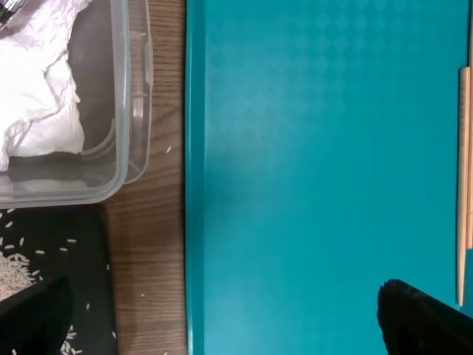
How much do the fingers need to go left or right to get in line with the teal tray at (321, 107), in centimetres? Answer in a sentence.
To be in line with the teal tray at (321, 107), the fingertips should slide 8.4 centimetres to the right.

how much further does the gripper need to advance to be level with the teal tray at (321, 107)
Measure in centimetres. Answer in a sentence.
The approach-axis offset between the TCP and the teal tray at (321, 107) is 21.1 centimetres.

